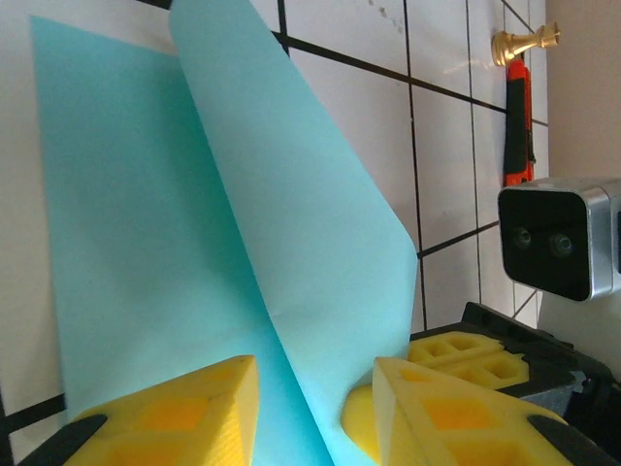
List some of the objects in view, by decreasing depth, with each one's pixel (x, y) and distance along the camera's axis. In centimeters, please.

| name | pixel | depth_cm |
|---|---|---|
| red and black utility knife | [519, 159] | 34.7 |
| gold chess piece | [506, 47] | 32.4 |

